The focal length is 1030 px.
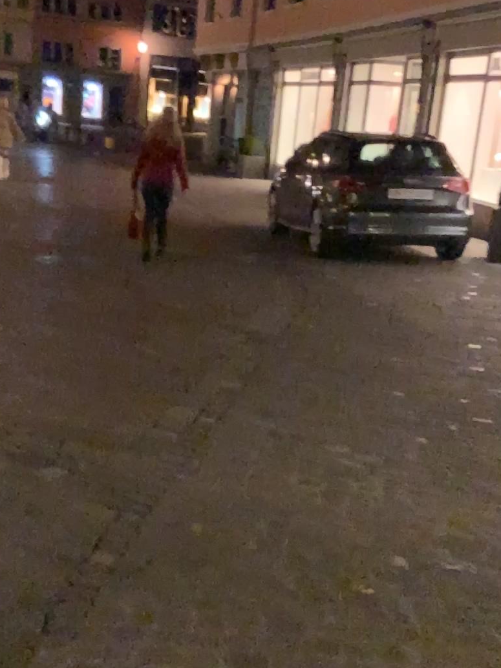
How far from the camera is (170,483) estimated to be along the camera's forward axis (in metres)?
3.94

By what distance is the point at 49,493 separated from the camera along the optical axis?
12.2 feet

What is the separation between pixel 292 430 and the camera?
15.5 ft

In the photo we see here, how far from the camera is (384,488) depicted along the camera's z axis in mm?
4014

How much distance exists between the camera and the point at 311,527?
3.57 m

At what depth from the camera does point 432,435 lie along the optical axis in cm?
478

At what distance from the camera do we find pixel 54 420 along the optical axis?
15.2 feet
